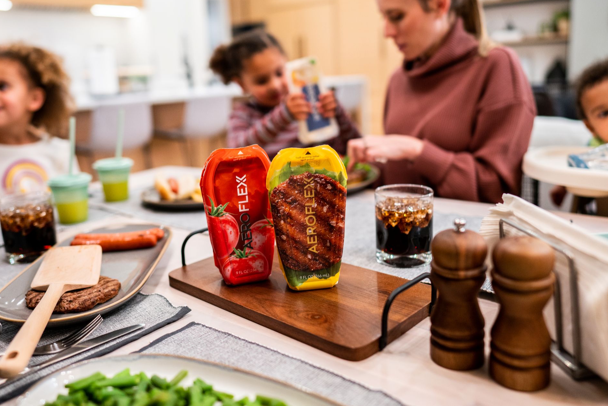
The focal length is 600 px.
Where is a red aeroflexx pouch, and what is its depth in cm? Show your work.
Position in the image: (239, 214)
Endpoints: (232, 149), (245, 282)
Size in the image = sqrt((245 - 232)^2 + (282 - 149)^2) = 134 px
Actual size ≈ 17.8 cm
Distance = focal length * actual size / size in the image = 600 * 17.8 / 134 = 79.7 cm
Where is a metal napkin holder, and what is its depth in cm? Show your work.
Position in the image: (575, 315)
Endpoints: (535, 231), (582, 379)
Size in the image = sqrt((582 - 535)^2 + (379 - 231)^2) = 155 px
Actual size ≈ 15.2 cm
Distance = focal length * actual size / size in the image = 600 * 15.2 / 155 = 58.8 cm
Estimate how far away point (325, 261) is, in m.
0.774
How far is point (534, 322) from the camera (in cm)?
56.6
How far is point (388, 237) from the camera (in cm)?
90.1
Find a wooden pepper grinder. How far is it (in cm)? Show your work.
Position in the image: (521, 312)
Endpoints: (519, 390), (522, 236)
Size in the image = sqrt((522 - 519)^2 + (390 - 236)^2) = 154 px
Actual size ≈ 14.4 cm
Distance = focal length * actual size / size in the image = 600 * 14.4 / 154 = 56.1 cm
